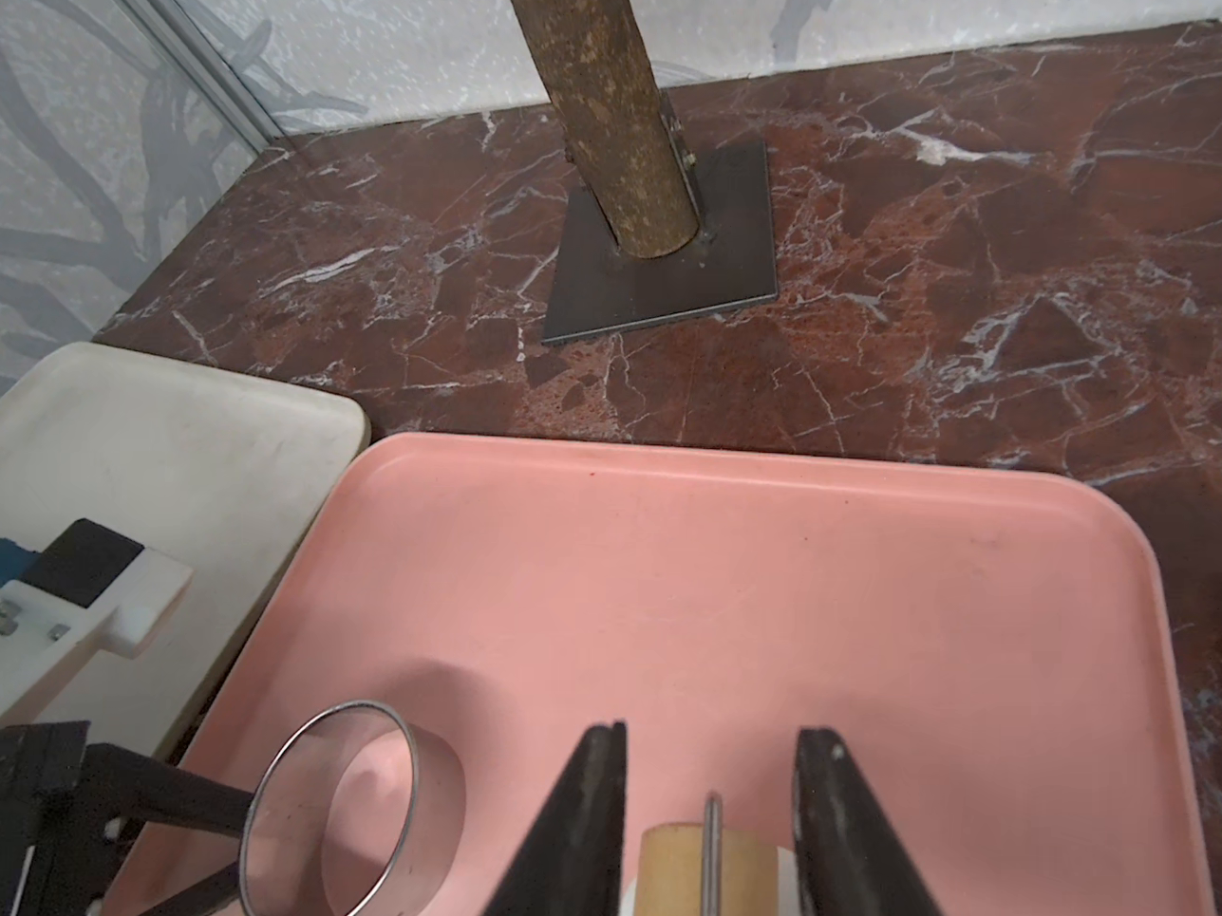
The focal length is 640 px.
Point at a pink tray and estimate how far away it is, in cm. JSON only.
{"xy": [528, 589], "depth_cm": 29.4}
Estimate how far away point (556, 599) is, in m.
0.287
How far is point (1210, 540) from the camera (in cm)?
23.4
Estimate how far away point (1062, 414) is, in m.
0.276
